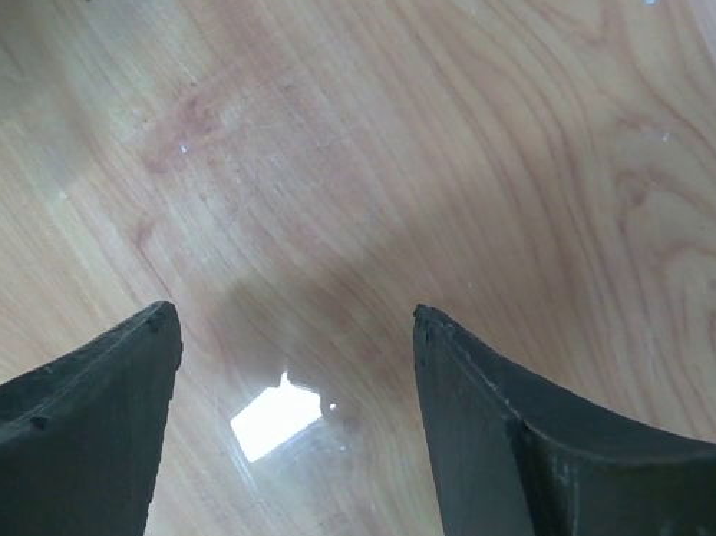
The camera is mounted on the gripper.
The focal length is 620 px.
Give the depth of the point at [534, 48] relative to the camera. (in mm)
146

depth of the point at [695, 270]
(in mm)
149

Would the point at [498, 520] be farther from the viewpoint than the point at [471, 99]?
No.

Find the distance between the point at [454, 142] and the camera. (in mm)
153

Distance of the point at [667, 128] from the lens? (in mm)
145

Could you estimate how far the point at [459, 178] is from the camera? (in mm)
154

